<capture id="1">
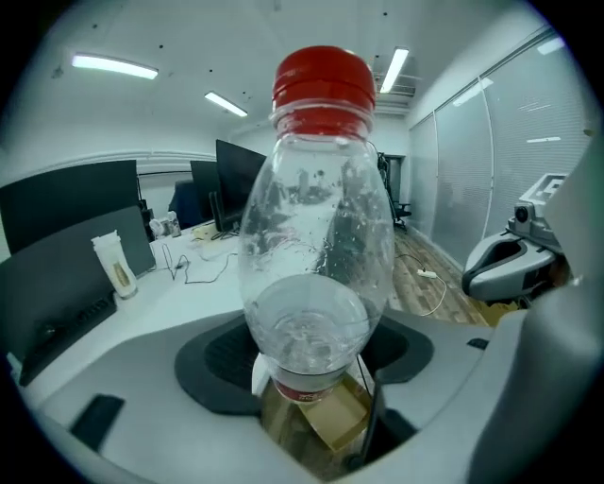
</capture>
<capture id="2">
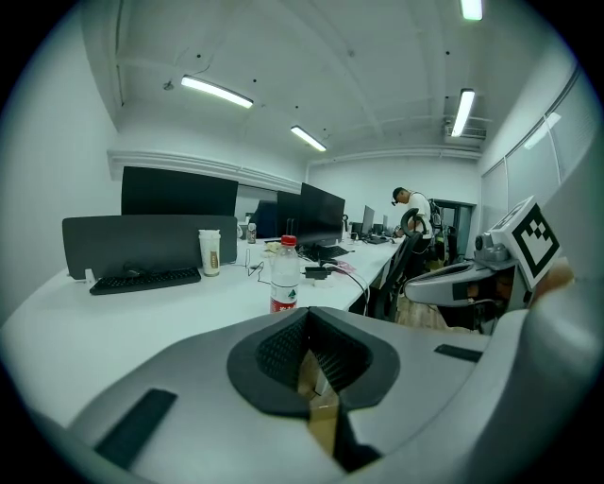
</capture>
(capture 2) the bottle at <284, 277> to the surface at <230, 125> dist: 3.77 m
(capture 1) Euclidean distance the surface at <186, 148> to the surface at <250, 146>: 1.76 m
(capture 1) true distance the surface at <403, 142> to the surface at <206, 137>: 4.96 m
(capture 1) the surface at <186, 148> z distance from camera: 2.27 m
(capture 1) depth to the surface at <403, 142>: 2.75 m
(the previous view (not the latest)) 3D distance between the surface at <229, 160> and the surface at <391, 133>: 4.08 m
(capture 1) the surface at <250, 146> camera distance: 3.50 m
